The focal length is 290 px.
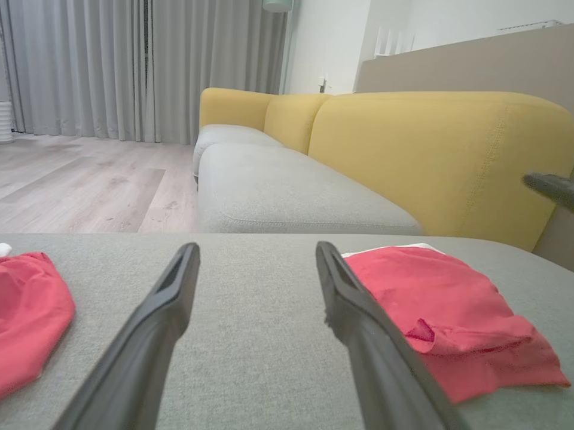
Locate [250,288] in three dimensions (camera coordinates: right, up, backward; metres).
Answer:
(-0.039, -0.080, -0.312)

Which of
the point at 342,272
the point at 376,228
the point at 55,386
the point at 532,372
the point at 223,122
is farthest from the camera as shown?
the point at 223,122

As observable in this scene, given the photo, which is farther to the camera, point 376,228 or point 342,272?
point 376,228

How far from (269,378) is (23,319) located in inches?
7.95

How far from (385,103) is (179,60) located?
2.929m

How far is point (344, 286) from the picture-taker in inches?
3.37

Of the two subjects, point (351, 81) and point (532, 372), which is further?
point (351, 81)

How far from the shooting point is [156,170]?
7.168 feet

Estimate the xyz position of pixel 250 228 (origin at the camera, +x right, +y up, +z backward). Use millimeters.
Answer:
(-82, -30, -644)

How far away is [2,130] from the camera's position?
230.9 cm

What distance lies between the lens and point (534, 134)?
2.321ft

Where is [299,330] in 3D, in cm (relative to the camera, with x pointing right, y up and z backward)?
(1.2, -10.6, -26.4)

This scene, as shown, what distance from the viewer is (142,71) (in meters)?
3.132

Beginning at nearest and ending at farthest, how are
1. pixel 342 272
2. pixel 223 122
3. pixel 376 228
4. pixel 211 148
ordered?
pixel 342 272 < pixel 376 228 < pixel 211 148 < pixel 223 122

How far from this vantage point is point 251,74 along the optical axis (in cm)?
348.8

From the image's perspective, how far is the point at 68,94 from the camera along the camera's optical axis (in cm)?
297.7

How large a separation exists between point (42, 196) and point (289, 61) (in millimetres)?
2765

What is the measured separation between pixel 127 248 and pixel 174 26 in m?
3.576

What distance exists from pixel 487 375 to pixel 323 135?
1431 mm

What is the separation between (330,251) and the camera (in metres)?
0.101

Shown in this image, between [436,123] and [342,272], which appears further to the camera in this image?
[436,123]

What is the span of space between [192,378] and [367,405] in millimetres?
177

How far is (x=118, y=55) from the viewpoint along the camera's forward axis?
2.998 m
